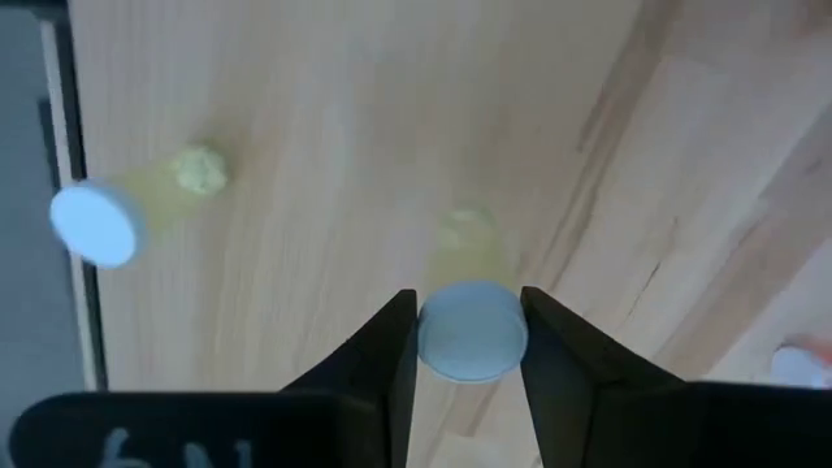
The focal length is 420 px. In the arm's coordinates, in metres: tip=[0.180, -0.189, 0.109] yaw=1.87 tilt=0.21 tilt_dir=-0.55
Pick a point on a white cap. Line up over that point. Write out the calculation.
White cap: pixel (473, 330)
Where the gripper would land: (460, 308)
Error right in the image ≈ 0.003 m
Error up in the image ≈ 0.006 m, ignoring height (the point only appears below the landing spot because of the viewpoint)
Image right, in the arm's axes = (cos(yaw), sin(yaw)) = (cos(1.87), sin(1.87)) = (-0.295, 0.956)
Image up, in the arm's axes = (-sin(yaw), cos(yaw)) = (-0.956, -0.295)
Move = error right * image right + error up * image up = 0.003 * (-0.295, 0.956) + 0.006 * (-0.956, -0.295) = (-0.007, 0.001) m
Goal = tip + move = (0.180, -0.189) + (-0.007, 0.001) = (0.173, -0.188) m
Distance to move = sqrt((-0.007)^2 + 0.001^2) = 0.007 m
Lined up before the move (within 0.02 m)? 0.007 < 0.02, so yes
